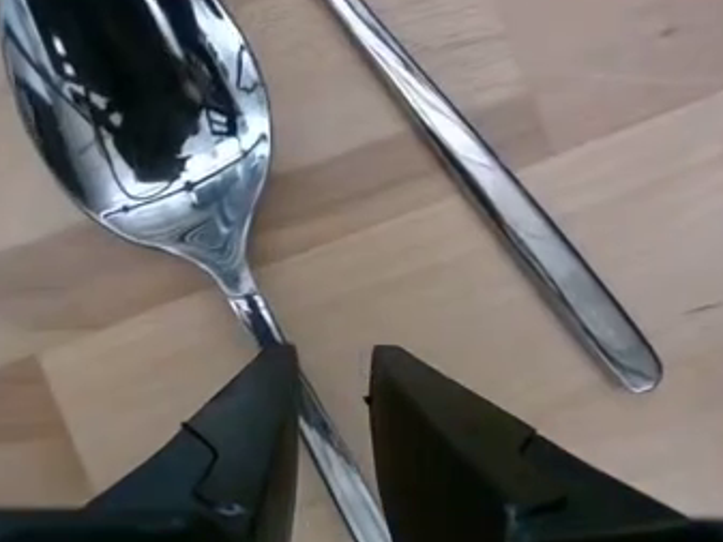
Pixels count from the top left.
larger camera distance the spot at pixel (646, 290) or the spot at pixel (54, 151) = spot at pixel (646, 290)
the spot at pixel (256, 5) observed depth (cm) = 12.8
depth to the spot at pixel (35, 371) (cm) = 12.6
